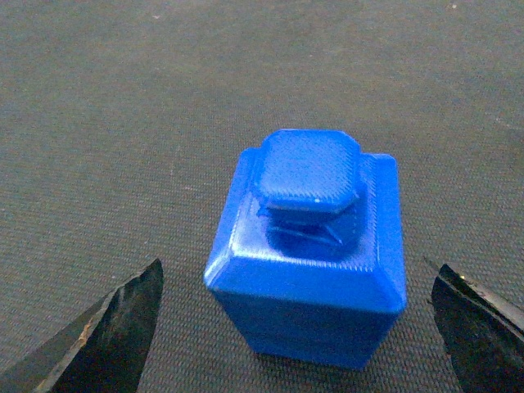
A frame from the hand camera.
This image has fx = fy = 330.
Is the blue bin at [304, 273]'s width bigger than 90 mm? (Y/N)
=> N
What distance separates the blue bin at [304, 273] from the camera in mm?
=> 74 mm
